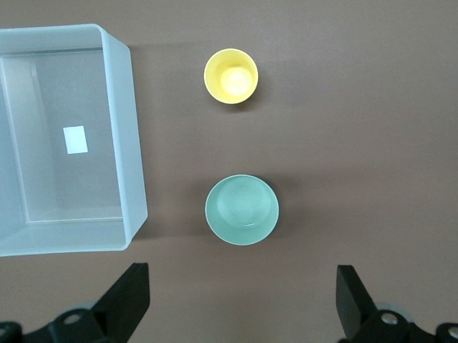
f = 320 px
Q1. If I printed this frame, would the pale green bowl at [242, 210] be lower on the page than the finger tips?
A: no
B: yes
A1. A

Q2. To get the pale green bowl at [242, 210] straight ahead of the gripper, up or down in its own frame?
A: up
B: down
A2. B

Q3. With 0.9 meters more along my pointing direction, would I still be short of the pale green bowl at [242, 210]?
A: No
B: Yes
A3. A

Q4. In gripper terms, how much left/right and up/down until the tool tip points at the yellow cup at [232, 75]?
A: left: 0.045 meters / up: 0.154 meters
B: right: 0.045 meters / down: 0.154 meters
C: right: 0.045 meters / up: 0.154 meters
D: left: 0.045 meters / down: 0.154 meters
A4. A

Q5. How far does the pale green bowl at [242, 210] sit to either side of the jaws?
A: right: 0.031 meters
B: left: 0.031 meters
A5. B

